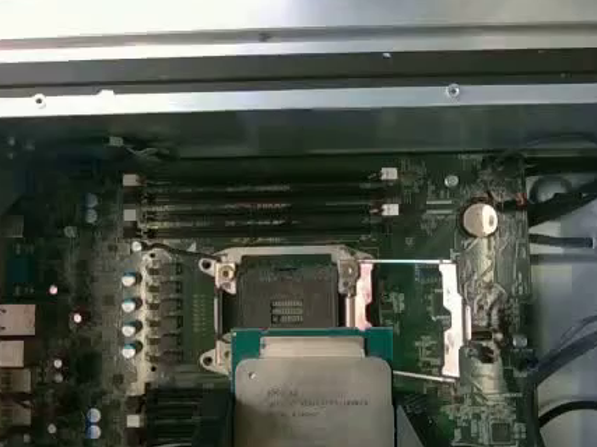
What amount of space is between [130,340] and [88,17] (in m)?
0.21

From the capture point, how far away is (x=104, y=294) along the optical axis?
0.33 m

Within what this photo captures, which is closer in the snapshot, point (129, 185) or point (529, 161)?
point (129, 185)

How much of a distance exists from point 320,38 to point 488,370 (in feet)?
0.74

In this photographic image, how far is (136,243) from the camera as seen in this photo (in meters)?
0.32

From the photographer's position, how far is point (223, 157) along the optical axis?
33.0 cm

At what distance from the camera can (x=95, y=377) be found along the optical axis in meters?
0.32

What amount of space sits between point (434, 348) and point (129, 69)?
0.771 feet

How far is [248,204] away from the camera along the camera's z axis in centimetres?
32.8

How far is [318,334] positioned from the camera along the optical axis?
16.1cm

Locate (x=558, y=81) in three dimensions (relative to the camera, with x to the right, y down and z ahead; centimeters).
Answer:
(8.6, -4.7, 18.4)

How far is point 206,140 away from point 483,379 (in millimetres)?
209

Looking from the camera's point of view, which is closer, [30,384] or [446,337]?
[446,337]

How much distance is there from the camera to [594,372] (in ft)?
1.12

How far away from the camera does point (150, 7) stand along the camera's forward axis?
0.35m

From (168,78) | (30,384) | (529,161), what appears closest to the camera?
(168,78)

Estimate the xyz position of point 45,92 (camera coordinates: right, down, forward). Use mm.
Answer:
(-85, -44, 181)

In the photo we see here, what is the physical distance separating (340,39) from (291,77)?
0.603 ft

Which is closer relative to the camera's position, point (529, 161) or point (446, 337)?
point (446, 337)

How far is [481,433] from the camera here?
0.33m

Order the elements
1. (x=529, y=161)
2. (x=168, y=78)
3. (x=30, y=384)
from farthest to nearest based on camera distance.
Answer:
(x=529, y=161)
(x=30, y=384)
(x=168, y=78)

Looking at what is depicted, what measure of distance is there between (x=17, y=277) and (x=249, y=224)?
139 millimetres

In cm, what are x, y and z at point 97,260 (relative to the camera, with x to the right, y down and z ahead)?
(-12.0, 2.2, 32.7)
